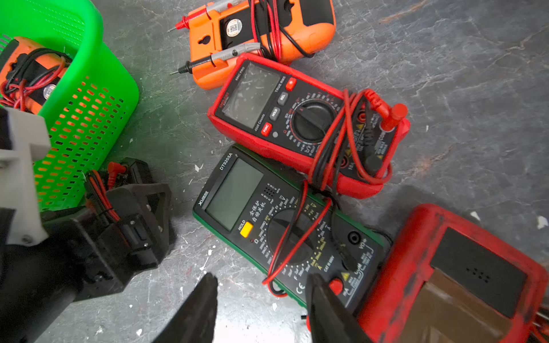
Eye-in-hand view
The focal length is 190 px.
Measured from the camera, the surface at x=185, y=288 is 0.212 m away.
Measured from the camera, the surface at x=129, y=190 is 0.149 m away.
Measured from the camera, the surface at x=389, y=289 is 0.146 m away.
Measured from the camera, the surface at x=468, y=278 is 0.138 m away.
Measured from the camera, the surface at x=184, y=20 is 0.231 m away.
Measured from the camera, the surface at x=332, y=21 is 0.200 m away.
